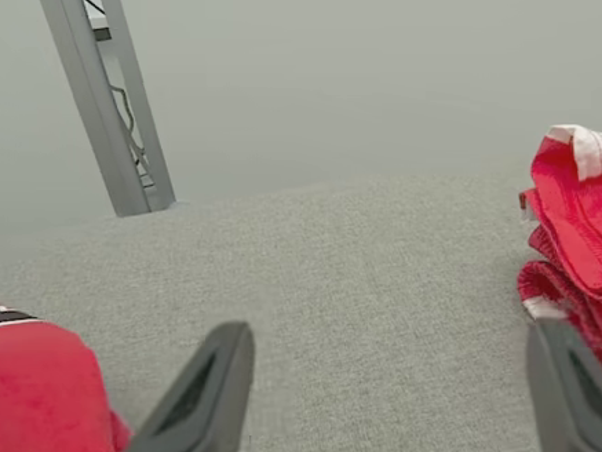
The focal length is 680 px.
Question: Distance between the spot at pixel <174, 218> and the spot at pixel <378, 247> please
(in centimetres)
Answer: 15.3 cm

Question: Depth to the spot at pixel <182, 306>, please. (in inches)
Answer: 13.5 in

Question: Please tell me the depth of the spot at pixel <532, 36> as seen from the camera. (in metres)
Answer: 0.743 m

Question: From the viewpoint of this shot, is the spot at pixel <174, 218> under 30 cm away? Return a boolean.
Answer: false

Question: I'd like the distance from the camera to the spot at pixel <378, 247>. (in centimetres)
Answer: 37.4 cm

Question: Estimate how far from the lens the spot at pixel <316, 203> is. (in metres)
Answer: 0.457 m

